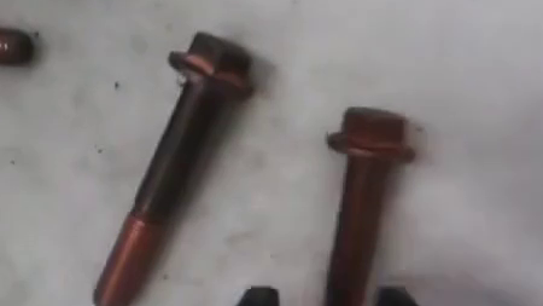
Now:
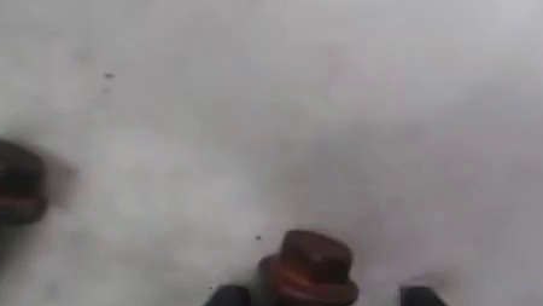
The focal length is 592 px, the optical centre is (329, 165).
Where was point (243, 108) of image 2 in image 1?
[408, 9]
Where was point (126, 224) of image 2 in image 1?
[312, 110]
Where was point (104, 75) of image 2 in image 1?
out of view
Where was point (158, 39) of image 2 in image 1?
out of view
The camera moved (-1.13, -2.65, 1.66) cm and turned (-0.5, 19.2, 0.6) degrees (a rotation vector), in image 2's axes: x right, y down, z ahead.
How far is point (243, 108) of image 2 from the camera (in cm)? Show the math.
Match in image 1: (408, 9)
Lens distortion: small
Corrected for the turn = (408, 9) rotated by (0.5, -19.2, -0.6) degrees = (206, 2)
Disparity in y = 2 - 108 = -106 px
Pixels from centre = 2 - 165 = -163 px
Depth = (focal length · move down - pixels from centre · move ahead) / disparity = (592 · (-2.65) - (-163) · 1.66) / (-106) = (-1568.8 - (-270.58)) / (-106) = -1298.22 / (-106) = 12.2 cm
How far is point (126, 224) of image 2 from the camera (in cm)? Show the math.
Match in image 1: (312, 110)
Lens distortion: small
Corrected for the turn = (312, 110) rotated by (0.5, -19.2, -0.6) degrees = (103, 102)
Disparity in y = 102 - 224 = -122 px
Pixels from centre = 102 - 165 = -63 px
Depth = (focal length · move down - pixels from centre · move ahead) / disparity = (592 · (-2.65) - (-63) · 1.66) / (-122) = (-1568.8 - (-104.58)) / (-122) = -1464.22 / (-122) = 12.0 cm
